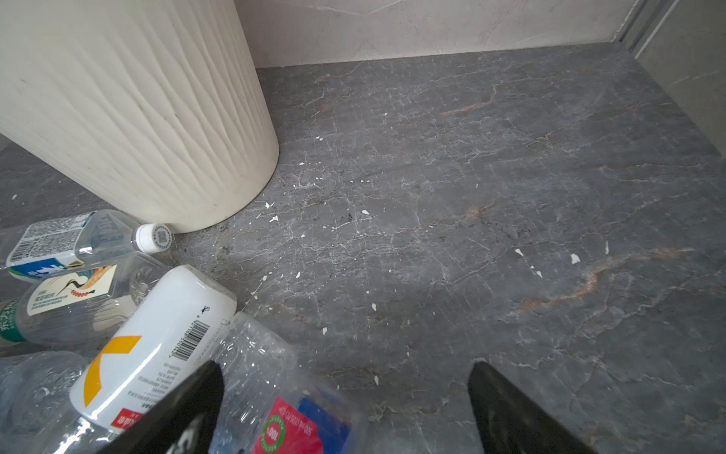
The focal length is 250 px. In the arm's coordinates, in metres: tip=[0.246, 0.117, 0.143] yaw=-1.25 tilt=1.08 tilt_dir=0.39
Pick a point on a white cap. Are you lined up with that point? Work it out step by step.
White cap: pixel (155, 237)
Spot straight below the gripper: (366, 395)
Offset right in the picture ≈ -0.215 m
Offset up in the picture ≈ 0.134 m
Picture right, in the arm's axes = (cos(yaw), sin(yaw)) = (cos(-1.25), sin(-1.25)) = (0.315, -0.949)
Picture up, in the arm's axes = (-sin(yaw), cos(yaw)) = (0.949, 0.315)
Move = offset right * picture right + offset up * picture up = -0.215 * (0.315, -0.949) + 0.134 * (0.949, 0.315) = (0.059, 0.246) m
New position = tip + move = (0.246, 0.117) + (0.059, 0.246) = (0.305, 0.363) m
Distance to move = sqrt(0.059^2 + 0.246^2) = 0.253 m
Lined up (within 0.02 m)? 0.253 >= 0.02, so no
